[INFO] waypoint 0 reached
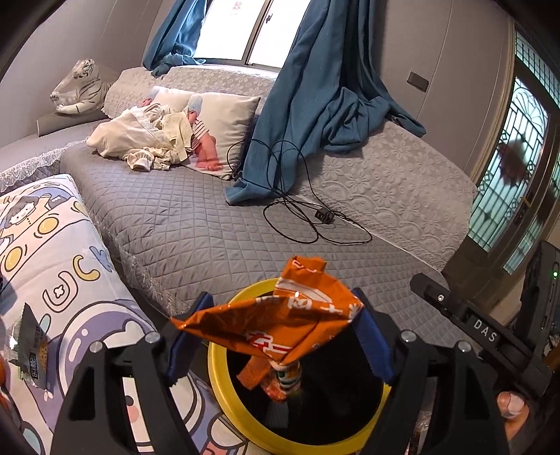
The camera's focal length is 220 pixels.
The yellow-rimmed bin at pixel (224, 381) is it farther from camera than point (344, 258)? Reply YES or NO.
NO

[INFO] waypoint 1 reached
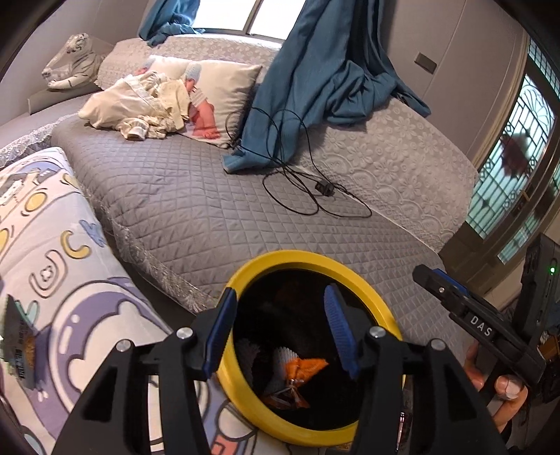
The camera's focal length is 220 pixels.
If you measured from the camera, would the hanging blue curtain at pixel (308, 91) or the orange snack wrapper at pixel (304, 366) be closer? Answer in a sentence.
The orange snack wrapper is closer to the camera.

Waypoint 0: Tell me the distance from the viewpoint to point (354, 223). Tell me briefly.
Roughly 86 centimetres.

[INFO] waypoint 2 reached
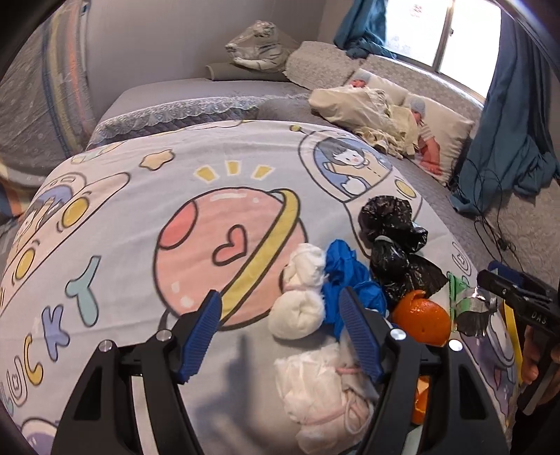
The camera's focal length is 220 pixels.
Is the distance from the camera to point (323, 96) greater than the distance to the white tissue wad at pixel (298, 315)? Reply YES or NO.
YES

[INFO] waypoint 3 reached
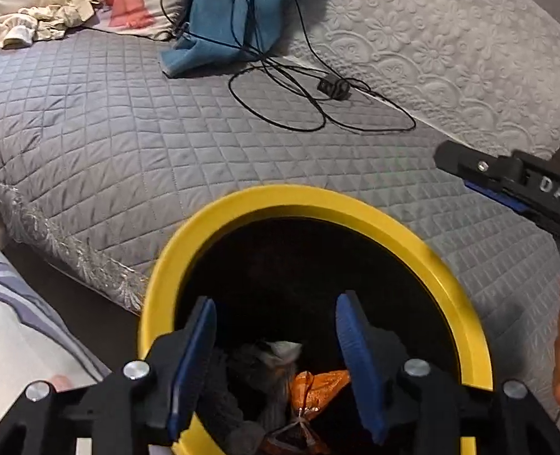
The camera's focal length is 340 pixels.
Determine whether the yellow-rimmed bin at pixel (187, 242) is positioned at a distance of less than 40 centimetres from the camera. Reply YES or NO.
YES

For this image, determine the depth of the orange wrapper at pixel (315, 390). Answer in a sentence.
That's 38 centimetres.

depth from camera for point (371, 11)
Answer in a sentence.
It's 66 centimetres away.

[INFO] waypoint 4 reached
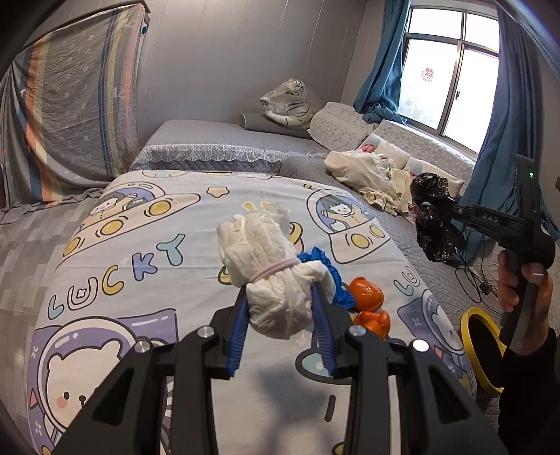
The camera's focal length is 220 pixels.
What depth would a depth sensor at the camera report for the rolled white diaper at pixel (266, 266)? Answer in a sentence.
It's 12 centimetres away.

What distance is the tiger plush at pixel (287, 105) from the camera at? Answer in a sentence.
That's 186 centimetres.

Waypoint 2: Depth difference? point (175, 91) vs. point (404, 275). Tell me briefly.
By about 85 centimetres.

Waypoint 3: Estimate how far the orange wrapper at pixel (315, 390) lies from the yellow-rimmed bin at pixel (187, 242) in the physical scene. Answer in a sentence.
They're about 27 centimetres apart.

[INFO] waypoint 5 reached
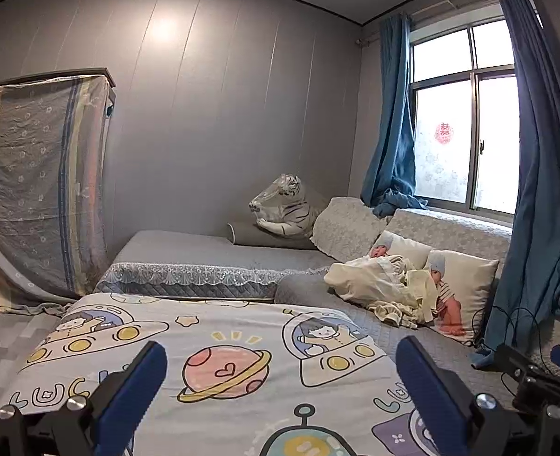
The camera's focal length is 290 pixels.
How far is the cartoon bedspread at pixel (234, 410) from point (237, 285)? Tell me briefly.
Roughly 116 centimetres in a straight line.

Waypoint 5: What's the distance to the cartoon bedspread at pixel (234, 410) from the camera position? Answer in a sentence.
It's 35 centimetres away.

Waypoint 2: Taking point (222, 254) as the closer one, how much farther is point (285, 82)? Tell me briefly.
137 centimetres farther.

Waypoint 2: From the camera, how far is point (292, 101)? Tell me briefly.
Looks like 98 centimetres.

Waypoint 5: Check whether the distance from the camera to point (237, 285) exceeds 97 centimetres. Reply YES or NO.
YES

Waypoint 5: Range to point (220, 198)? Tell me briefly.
Roughly 242 centimetres.

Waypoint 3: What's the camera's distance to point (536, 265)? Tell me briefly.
Somewhere near 54 centimetres.

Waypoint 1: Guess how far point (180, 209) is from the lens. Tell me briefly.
Around 44 centimetres.

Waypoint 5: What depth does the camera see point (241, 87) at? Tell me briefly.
233 centimetres or so.

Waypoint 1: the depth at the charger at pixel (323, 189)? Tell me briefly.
Maybe 75 centimetres.

